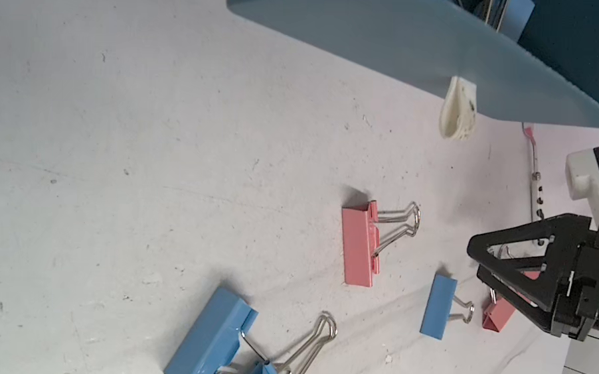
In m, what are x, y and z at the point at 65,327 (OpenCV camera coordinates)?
(-0.101, 0.059, 0.200)

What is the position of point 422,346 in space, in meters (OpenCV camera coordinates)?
(0.112, 0.135, 0.376)

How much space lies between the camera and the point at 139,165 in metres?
0.216

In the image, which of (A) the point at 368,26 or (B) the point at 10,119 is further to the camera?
(B) the point at 10,119

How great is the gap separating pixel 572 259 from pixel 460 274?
0.128 m

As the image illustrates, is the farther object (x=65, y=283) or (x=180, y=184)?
(x=180, y=184)

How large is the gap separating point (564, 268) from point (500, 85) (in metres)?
0.172

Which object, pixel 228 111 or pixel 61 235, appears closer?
pixel 61 235

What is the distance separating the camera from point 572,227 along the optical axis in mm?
293

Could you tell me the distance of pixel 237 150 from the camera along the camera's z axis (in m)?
0.247

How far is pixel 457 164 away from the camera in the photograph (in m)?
0.379

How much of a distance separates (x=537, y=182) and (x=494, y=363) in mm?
198

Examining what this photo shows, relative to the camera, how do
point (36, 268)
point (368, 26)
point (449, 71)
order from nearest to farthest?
point (368, 26)
point (449, 71)
point (36, 268)

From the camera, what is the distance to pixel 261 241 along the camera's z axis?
26.1 centimetres

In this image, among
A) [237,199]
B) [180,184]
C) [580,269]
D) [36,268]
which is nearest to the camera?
[36,268]

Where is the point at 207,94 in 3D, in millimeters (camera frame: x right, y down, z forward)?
(-43, -40, 235)

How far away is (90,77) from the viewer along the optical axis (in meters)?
0.202

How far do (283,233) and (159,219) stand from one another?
7.5cm

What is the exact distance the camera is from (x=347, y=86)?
0.292m

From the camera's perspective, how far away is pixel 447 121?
184 millimetres

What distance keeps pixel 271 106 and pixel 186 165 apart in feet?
0.191

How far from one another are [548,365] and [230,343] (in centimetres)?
55.0

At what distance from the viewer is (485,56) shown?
0.483 feet
